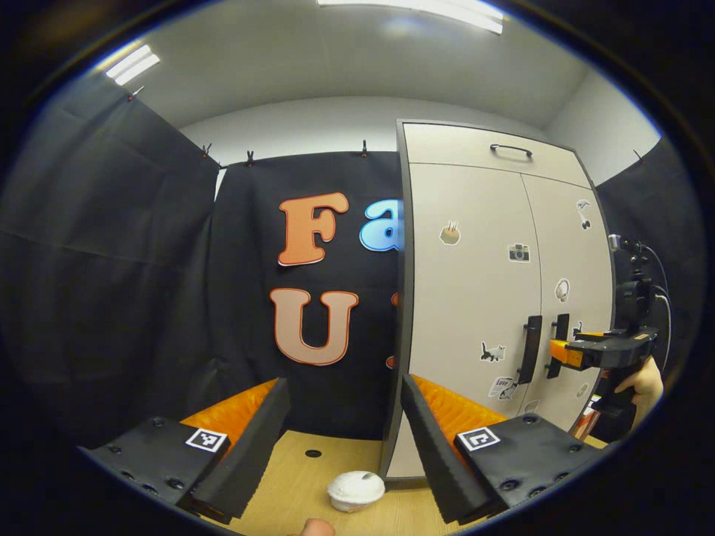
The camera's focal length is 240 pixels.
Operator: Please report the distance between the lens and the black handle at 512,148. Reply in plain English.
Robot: Maybe 42cm.
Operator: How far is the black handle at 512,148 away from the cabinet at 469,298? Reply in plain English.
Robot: ~43cm
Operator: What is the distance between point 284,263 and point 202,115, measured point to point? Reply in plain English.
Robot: About 239cm.
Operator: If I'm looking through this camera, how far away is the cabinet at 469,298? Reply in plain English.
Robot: The cabinet at 469,298 sits about 38cm away.
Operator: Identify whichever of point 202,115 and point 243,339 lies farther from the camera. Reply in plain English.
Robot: Point 202,115 lies farther out.
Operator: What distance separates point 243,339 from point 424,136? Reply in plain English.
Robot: 97cm or so.
